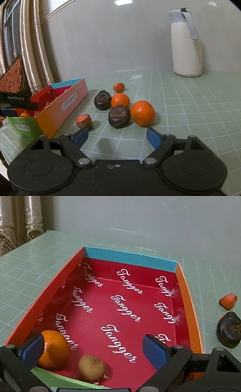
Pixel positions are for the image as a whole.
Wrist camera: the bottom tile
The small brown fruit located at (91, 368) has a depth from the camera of 16.8 cm.
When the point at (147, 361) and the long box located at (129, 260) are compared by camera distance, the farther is the long box located at (129, 260).
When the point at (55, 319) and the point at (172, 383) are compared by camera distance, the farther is the point at (55, 319).
